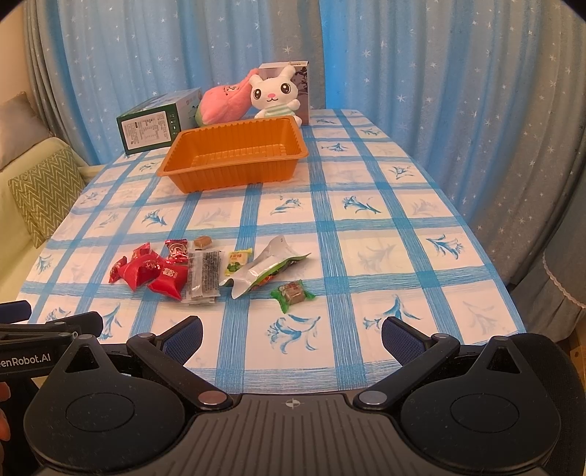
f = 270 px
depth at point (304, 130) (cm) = 68.8
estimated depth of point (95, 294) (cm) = 32.0
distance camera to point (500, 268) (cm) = 110.0
